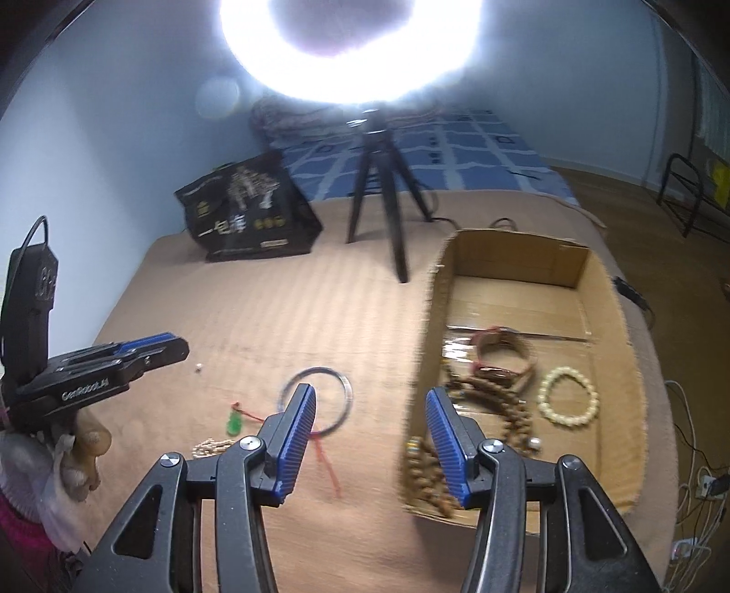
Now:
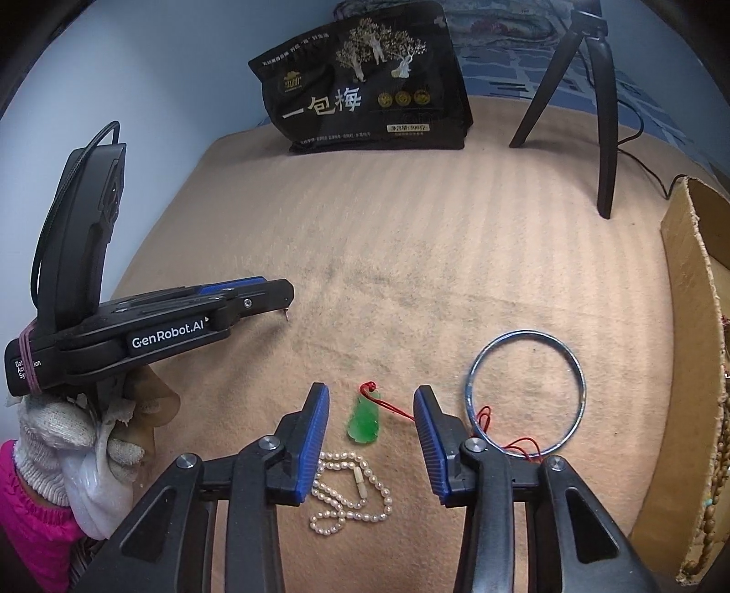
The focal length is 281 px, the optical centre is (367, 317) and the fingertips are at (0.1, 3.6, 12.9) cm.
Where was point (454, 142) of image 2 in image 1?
[304, 249]
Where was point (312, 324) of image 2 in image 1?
[212, 376]
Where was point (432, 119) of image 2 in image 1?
[288, 235]
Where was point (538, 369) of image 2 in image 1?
[322, 387]
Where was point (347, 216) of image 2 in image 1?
[234, 310]
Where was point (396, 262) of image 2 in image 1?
[255, 338]
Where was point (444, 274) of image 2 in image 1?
[277, 342]
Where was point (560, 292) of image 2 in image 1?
[343, 342]
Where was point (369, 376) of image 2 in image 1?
[237, 400]
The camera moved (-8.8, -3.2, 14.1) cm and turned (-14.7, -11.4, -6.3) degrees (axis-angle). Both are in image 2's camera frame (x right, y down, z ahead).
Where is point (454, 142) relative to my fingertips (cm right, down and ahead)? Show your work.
In image 1: (304, 249)
Lens distortion: too large to triangulate
Estimated depth ≈ 23.3 cm
Right of the camera ≈ 8.7 cm
Down from the camera ≈ -17.6 cm
Offset = (right, down, depth) - fingertips = (8.7, -17.6, 23.3) - (0.1, 3.6, 12.9) = (8.6, -21.2, 10.4) cm
Is that point where the fingertips would close? no
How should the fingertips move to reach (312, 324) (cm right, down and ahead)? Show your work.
In image 1: (212, 376)
Lens distortion: too large to triangulate
Estimated depth ≈ 19.0 cm
Right of the camera = (x - centre x) * depth / focal length = (312 - 367) * 19.0 / 281 = -3.7 cm
Down from the camera = (y - centre y) * depth / focal length = (324 - 317) * 19.0 / 281 = 0.5 cm
Offset = (right, down, depth) - fingertips = (-3.7, 0.5, 19.0) - (0.1, 3.6, 12.9) = (-3.8, -3.1, 6.1) cm
Is that point where the fingertips would close? no
